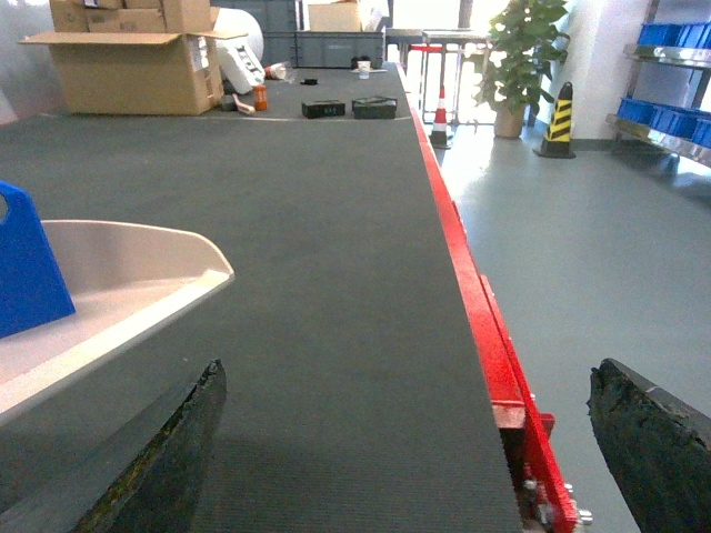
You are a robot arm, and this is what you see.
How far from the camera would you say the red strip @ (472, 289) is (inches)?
21.5 inches
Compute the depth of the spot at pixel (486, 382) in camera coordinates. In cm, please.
40.0 centimeters
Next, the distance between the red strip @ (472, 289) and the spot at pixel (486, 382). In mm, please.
169 millimeters
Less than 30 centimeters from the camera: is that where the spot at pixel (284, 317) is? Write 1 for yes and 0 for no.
0
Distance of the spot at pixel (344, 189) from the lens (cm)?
86.9 centimeters
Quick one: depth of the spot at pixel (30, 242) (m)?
0.261 meters
